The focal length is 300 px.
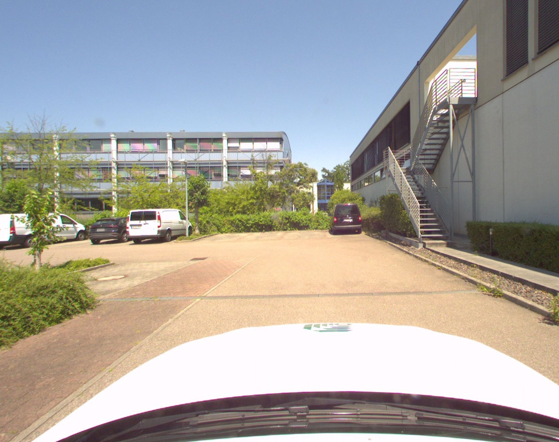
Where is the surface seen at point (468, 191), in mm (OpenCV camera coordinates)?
(7308, -1105, 10493)

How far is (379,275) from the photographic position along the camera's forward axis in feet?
22.2

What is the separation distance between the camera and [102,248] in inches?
659

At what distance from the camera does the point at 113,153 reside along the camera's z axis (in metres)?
34.8

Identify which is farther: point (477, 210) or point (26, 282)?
point (477, 210)

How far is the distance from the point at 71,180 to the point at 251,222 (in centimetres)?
2000

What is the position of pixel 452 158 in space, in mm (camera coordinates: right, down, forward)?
(6262, -2213, 9826)

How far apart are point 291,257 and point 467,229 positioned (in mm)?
5747

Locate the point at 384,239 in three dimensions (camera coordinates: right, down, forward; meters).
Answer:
(4.85, 0.86, 13.12)

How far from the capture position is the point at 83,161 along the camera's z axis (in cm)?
2926

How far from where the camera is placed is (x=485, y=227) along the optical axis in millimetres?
7532

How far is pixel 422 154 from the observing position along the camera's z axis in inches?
505

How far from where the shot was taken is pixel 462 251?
8.07 meters

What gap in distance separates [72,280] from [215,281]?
2635 millimetres

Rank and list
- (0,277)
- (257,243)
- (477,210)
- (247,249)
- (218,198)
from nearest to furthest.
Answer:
(0,277)
(477,210)
(247,249)
(257,243)
(218,198)

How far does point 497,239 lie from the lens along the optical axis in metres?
7.00

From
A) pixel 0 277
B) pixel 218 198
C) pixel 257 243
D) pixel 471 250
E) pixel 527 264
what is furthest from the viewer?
pixel 218 198

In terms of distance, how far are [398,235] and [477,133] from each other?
5.10 metres

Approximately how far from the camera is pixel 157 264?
10.8 metres

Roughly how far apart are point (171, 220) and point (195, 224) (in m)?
1.51

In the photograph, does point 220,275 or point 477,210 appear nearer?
point 220,275

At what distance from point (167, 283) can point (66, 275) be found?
189cm
